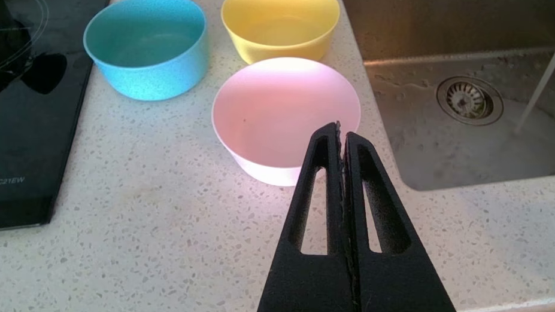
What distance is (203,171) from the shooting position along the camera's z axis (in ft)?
1.138

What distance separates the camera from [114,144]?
1.204 ft

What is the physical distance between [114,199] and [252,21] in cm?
24.5

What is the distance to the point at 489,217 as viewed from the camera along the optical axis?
0.305 metres

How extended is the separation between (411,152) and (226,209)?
0.408m

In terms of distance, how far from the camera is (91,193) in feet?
1.109

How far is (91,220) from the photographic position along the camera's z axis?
322 millimetres

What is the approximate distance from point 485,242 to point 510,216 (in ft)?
0.113

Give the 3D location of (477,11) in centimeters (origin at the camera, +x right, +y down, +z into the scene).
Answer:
(35.7, -25.8, 67.2)

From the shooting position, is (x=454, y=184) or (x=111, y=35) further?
(x=454, y=184)

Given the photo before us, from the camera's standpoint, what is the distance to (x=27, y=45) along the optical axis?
1.449ft

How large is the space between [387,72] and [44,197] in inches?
23.85

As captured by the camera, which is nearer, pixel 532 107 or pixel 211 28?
pixel 211 28

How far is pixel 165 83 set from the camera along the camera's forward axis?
367 mm

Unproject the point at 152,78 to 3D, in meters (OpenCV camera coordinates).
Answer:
(-0.111, -0.070, 0.357)

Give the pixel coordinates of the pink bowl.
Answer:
(285, 115)

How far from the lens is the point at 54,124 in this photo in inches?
14.93

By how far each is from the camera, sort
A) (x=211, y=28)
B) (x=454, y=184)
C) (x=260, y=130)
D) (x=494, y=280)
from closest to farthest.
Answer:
(x=494, y=280)
(x=260, y=130)
(x=211, y=28)
(x=454, y=184)
